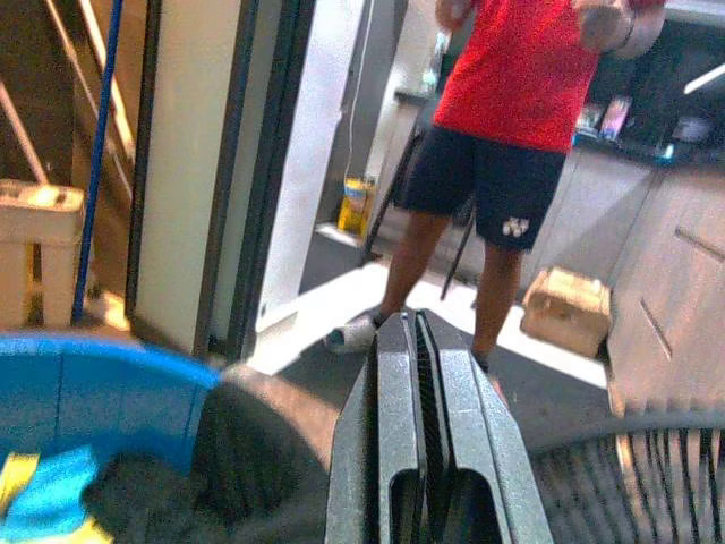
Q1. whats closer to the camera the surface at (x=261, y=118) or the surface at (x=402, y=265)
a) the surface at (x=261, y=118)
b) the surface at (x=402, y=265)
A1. a

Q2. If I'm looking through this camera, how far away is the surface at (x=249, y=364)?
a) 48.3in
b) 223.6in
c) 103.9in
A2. a

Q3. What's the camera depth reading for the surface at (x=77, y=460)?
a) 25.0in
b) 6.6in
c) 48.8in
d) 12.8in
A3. d

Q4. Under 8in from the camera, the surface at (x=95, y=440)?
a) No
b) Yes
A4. a

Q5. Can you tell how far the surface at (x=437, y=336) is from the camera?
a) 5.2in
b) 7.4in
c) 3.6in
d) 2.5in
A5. c

